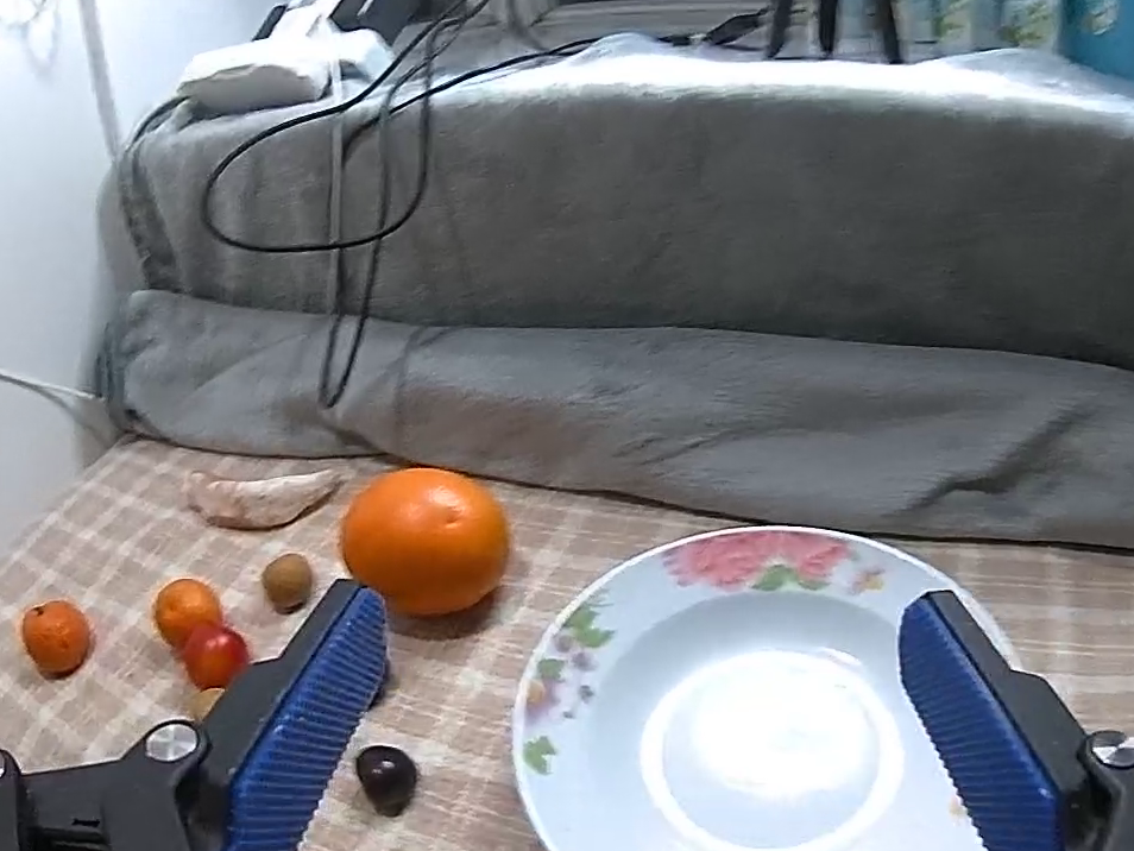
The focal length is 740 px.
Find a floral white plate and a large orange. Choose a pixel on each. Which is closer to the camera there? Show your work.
Floral white plate: pixel (732, 776), depth ≈ 23.6 cm
Large orange: pixel (422, 535), depth ≈ 28.8 cm
Compare the depths: 23.6 < 28.8
Closer to the camera: floral white plate
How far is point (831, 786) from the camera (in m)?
0.227
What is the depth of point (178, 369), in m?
0.440
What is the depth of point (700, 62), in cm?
35.4
